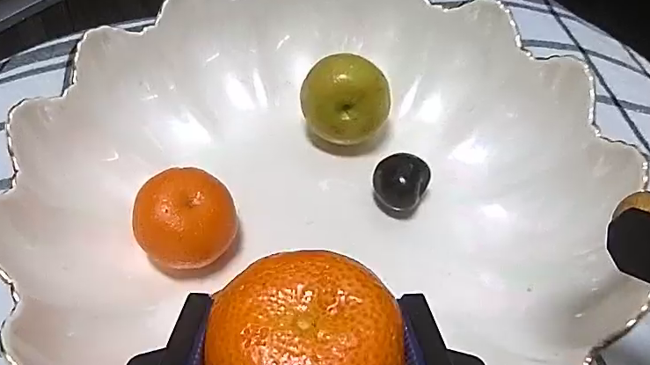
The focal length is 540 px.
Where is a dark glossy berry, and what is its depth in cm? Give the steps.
Pixel: (399, 185)
Edge pixels: (384, 212), (413, 155)
Span in pixels = √((413 - 384)² + (212 - 155)²) = 64 px
True span ≈ 3.0 cm
Distance from the camera = focal length · true span / span in pixels = 540 · 3.0 / 64 = 25.3 cm
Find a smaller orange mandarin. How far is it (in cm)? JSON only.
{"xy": [186, 217], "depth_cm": 22.2}
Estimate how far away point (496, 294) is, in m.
0.229
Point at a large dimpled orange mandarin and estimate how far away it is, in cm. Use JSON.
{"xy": [304, 354], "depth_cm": 9.2}
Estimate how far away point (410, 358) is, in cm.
9.9
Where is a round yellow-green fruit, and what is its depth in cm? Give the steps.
Pixel: (344, 98)
Edge pixels: (345, 52), (345, 149)
Span in pixels = 149 - 52 = 97 px
True span ≈ 5.0 cm
Distance from the camera = focal length · true span / span in pixels = 540 · 5.0 / 97 = 27.8 cm
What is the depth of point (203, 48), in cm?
29.7
